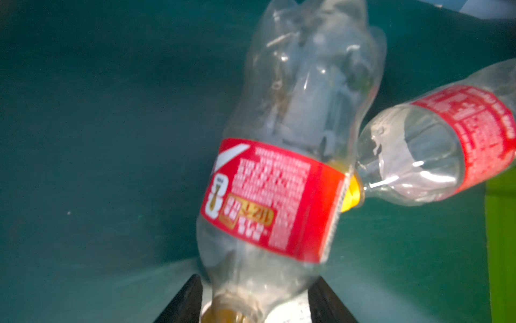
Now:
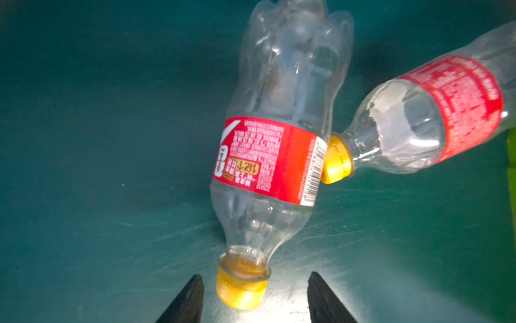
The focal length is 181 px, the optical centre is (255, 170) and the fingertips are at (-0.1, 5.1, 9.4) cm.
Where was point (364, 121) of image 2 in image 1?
[369, 146]
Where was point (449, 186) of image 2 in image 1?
[439, 212]
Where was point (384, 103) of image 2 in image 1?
[399, 130]
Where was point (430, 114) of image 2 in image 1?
[452, 149]
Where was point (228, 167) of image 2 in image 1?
[228, 208]
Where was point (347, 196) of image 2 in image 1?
[346, 223]
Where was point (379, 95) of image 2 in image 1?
[391, 121]
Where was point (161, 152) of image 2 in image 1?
[127, 169]
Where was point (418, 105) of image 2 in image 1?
[437, 138]
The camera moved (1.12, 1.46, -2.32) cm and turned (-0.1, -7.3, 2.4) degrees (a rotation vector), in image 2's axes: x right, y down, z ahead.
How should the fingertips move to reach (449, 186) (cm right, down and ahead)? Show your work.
Match in image 1: (439, 212)
Lens distortion: small
Corrected for the turn = (439, 212) rotated by (0.1, 7.3, -2.4) degrees = (495, 209)
Shift in x = 495 - 449 = 46 px
Pixels from centre = 495 - 255 = 240 px
Depth = (focal length * move right - pixels from centre * move ahead) / shift = (181 * 1.12 - 240 * (-2.32)) / 46 = (202.72 - (-556.8)) / 46 = 759.52 / 46 = 16.5 cm
Right of the camera ≈ 17.8 cm
Down from the camera ≈ 1.3 cm
From the fingertips = (right, down, depth) - fingertips = (17.8, 1.3, 16.5) - (-0.1, 5.1, 9.4) = (17.9, -3.8, 7.1) cm
Between the fingers? no
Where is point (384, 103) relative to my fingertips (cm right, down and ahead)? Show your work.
Match in image 1: (399, 130)
Lens distortion: small
Corrected for the turn = (399, 130) rotated by (0.1, 7.3, -2.4) degrees = (439, 118)
Shift in x = 439 - 384 = 55 px
Pixels from centre = 439 - 255 = 184 px
Depth = (focal length * move right - pixels from centre * move ahead) / shift = (181 * 1.12 - 184 * (-2.32)) / 55 = (202.72 - (-426.88)) / 55 = 629.6 / 55 = 11.4 cm
Right of the camera ≈ 8.2 cm
Down from the camera ≈ -4.0 cm
From the fingertips = (right, down, depth) - fingertips = (8.2, -4.0, 11.4) - (-0.1, 5.1, 9.4) = (8.3, -9.1, 2.0) cm
Between the fingers? no
